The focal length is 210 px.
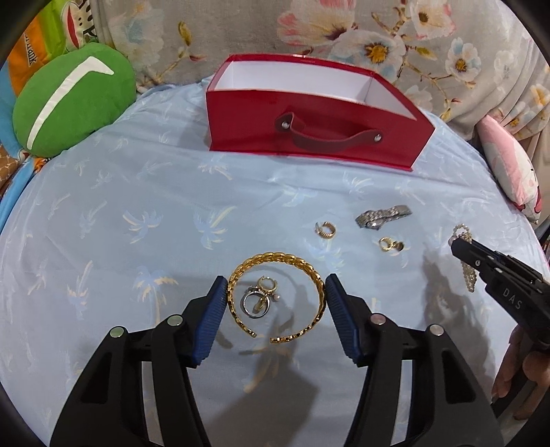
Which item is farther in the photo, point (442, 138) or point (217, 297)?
point (442, 138)

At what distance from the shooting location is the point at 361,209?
22.5 cm

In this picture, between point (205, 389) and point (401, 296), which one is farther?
point (401, 296)

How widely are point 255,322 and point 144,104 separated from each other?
0.485 meters

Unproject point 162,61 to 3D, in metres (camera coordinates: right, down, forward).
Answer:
(-0.285, -0.409, 0.359)

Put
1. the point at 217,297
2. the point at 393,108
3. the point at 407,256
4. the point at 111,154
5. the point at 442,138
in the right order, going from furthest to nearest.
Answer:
the point at 442,138, the point at 393,108, the point at 111,154, the point at 407,256, the point at 217,297

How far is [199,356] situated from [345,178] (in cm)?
24.7

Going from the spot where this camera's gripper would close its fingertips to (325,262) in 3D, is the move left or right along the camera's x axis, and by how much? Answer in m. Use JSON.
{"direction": "right", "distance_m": 0.044}

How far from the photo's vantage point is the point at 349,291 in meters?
0.162

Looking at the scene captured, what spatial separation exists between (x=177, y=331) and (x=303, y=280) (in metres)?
0.117

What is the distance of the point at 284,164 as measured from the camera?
0.840 ft

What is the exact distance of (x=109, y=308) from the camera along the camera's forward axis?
0.125m

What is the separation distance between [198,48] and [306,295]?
55.3cm

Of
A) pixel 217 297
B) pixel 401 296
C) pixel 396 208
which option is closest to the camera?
pixel 217 297

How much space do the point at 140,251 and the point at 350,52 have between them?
59.9cm

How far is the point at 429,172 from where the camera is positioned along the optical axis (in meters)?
0.313

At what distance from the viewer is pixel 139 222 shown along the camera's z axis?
0.184m

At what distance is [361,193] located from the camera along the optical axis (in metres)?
0.242

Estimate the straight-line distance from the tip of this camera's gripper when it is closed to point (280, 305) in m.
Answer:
0.034

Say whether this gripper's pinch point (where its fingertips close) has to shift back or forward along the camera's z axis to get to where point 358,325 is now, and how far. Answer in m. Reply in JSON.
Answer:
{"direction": "back", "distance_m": 0.061}

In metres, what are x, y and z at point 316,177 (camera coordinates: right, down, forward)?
(0.050, -0.055, 0.248)

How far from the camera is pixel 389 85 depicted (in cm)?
31.9

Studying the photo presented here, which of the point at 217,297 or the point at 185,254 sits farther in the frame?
the point at 185,254

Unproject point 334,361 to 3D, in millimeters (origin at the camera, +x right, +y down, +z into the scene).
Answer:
(43, 100, 125)

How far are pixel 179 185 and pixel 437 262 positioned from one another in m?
0.309

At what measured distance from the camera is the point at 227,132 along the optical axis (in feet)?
0.810

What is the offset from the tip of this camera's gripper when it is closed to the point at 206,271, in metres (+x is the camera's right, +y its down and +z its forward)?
(-0.056, 0.004, 0.032)
